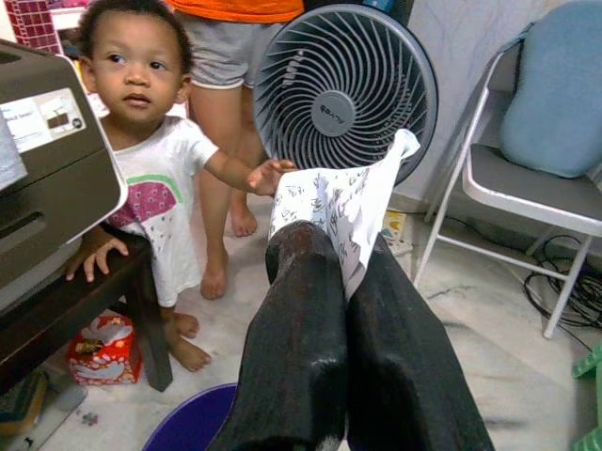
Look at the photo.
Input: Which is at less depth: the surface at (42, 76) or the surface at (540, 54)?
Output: the surface at (42, 76)
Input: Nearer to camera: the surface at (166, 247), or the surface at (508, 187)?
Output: the surface at (166, 247)
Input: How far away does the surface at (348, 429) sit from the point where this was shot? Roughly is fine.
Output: 66 millimeters
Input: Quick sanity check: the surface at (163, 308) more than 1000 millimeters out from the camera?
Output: no
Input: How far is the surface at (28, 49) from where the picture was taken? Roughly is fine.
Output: 465 millimeters
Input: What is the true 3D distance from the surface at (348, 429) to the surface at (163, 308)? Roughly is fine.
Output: 814 millimeters
